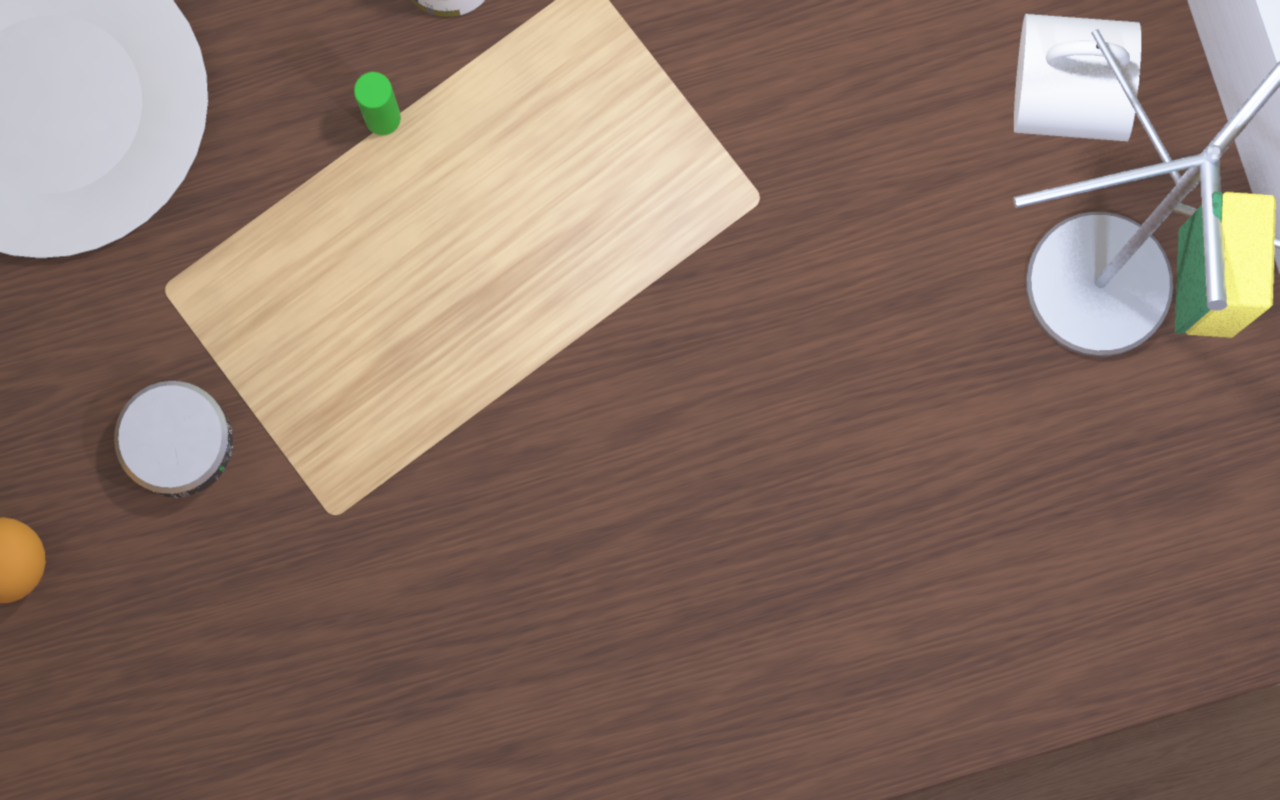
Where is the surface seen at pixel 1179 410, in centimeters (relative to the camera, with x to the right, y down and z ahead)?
(41.1, 0.8, 206.7)

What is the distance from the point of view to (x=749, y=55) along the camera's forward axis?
2.108 metres

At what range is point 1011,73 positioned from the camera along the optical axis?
6.911ft

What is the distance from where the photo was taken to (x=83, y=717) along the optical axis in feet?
6.659

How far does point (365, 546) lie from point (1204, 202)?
28.21 inches

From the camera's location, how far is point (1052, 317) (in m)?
2.063

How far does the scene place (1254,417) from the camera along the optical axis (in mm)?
2066

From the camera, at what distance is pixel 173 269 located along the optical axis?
208.1 centimetres

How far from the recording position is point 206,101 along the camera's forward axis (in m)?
2.085

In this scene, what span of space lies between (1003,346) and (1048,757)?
0.782m

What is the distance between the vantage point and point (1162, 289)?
2.067 m

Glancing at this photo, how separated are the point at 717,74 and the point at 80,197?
1.640 ft

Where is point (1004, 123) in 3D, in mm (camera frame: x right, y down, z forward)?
(282, -214, 2100)

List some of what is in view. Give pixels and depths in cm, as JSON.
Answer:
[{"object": "can", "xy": [173, 439], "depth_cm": 202.6}, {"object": "cylinder", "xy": [377, 103], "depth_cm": 201.4}]

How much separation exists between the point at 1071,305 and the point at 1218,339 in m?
0.117
